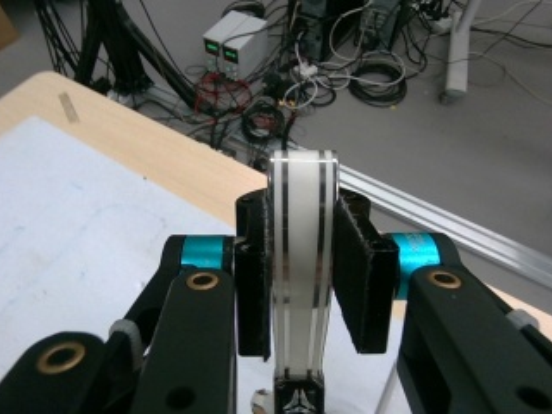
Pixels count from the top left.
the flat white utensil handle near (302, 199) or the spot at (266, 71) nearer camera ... The flat white utensil handle near (302, 199)
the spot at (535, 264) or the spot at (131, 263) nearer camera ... The spot at (131, 263)
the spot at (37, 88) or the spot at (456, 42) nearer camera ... The spot at (37, 88)
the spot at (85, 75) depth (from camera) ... 117.0 centimetres
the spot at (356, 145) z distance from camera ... 127.8 centimetres
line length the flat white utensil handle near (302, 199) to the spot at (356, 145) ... 122.9 centimetres
